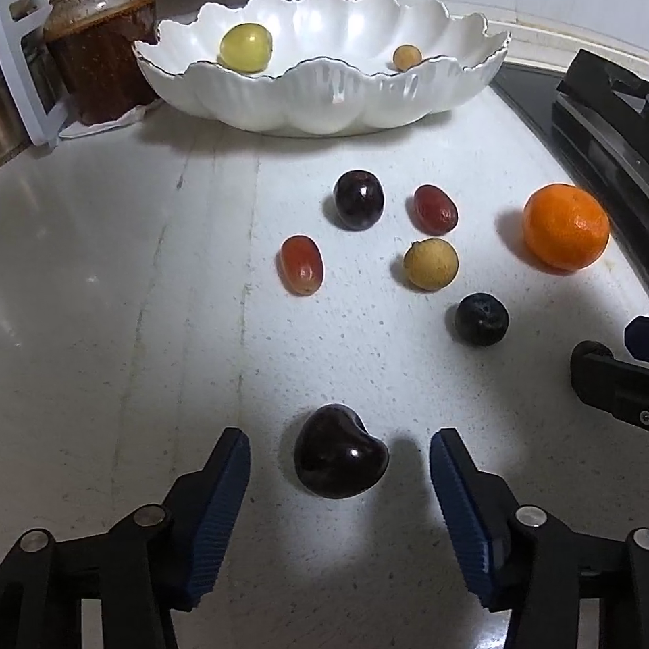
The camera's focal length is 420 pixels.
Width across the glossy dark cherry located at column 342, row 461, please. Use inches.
About 1.1 inches across.
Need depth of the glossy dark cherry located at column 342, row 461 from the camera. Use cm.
I'd say 11.5 centimetres.
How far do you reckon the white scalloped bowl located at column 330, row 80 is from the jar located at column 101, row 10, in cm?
~22.1 centimetres
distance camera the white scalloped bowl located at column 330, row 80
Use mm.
I'd estimate 178 millimetres.
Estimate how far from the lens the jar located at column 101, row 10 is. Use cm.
20.9 centimetres or so.
